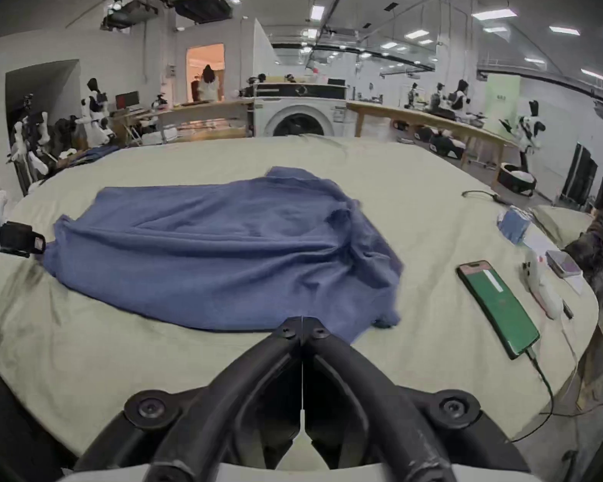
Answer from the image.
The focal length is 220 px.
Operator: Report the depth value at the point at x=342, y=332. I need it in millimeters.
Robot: The depth of the point at x=342, y=332 is 198 mm.
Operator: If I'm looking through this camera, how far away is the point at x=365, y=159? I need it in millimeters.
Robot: The depth of the point at x=365, y=159 is 650 mm.
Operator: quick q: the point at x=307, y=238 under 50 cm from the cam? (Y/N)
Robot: Y
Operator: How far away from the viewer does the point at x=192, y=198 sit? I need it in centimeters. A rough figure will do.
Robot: The z-distance from the camera to the point at x=192, y=198 is 37 cm.
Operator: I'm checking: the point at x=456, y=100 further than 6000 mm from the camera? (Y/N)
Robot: N
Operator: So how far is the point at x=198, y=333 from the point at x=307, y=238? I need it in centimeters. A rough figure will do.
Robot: The point at x=198, y=333 and the point at x=307, y=238 sit about 17 cm from each other.
